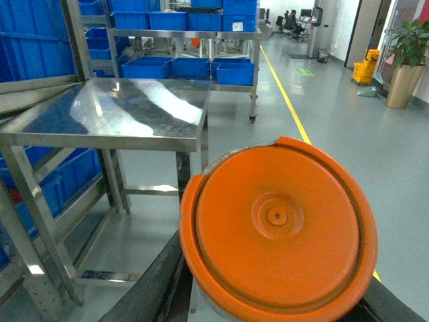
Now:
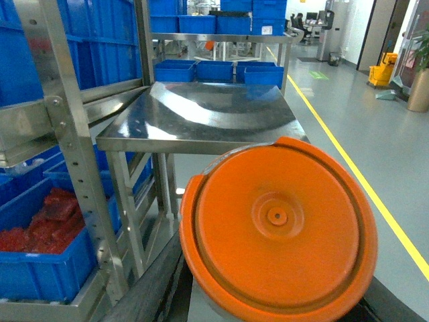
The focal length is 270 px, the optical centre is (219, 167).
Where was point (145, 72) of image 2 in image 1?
[79, 68]
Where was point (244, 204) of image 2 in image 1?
moved
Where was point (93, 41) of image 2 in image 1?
[5, 36]
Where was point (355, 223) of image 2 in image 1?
on the gripper
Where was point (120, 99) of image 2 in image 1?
[36, 94]
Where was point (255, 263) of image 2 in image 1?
moved
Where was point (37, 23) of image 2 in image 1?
out of view
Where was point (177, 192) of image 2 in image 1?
[127, 187]
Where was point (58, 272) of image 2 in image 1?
out of view
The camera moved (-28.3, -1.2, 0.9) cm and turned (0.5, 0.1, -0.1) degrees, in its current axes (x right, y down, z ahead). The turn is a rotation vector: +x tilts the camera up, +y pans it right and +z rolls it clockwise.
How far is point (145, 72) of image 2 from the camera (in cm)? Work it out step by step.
Match in image 1: (79, 68)
Lens distortion: small
Without the rotation = (79, 68) rotated by (-0.5, -0.1, 0.1) degrees = (79, 70)
Disparity in x = 79 − 145 = -66 px
Pixels from centre = 79 − 219 = -140 px
Depth = (focal length × move right − pixels from centre × move ahead) ÷ disparity = (270 × (-28.3) − (-140) × 0.9) ÷ (-66) = (-7641 − (-126)) ÷ (-66) = -7515 ÷ (-66) = 113.9 cm
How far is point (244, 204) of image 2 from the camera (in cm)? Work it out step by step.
Match in image 1: it moved, so can't triangulate
Estimated depth ≈ 6.8 cm
